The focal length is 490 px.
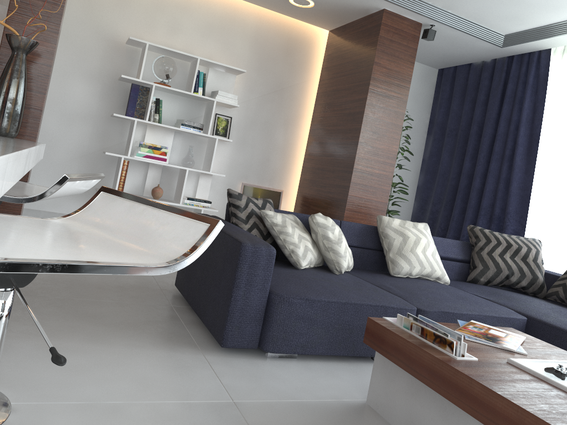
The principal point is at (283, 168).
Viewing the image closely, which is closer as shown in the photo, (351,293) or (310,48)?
(351,293)

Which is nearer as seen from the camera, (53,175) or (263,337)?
(263,337)

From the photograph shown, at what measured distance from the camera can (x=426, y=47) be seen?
5.41m

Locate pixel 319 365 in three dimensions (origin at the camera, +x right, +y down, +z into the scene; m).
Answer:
(0.17, 0.90, 2.24)

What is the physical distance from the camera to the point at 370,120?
4.54 m

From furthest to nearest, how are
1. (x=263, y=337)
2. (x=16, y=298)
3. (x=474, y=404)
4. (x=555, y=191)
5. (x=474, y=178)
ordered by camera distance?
1. (x=474, y=178)
2. (x=555, y=191)
3. (x=16, y=298)
4. (x=263, y=337)
5. (x=474, y=404)

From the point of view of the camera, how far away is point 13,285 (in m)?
0.73

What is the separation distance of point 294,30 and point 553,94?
8.93ft

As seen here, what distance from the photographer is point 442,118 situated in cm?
593

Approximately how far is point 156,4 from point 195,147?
4.80 ft

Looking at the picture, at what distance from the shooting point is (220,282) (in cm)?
229

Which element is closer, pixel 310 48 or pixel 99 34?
pixel 99 34

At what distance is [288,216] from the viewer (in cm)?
296

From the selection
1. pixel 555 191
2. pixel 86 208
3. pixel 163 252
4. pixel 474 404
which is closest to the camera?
pixel 163 252

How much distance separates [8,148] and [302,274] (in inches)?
78.0

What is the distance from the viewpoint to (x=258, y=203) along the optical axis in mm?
2948

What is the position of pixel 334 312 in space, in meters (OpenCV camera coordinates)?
(0.24, 0.67, 2.29)

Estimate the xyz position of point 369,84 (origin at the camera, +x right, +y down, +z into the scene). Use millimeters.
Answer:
(792, -777, 4526)

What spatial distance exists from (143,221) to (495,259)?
339cm

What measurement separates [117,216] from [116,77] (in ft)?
13.4

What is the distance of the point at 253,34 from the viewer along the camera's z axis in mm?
5257

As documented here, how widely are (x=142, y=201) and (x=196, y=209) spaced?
13.5 feet

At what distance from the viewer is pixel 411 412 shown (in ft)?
5.59
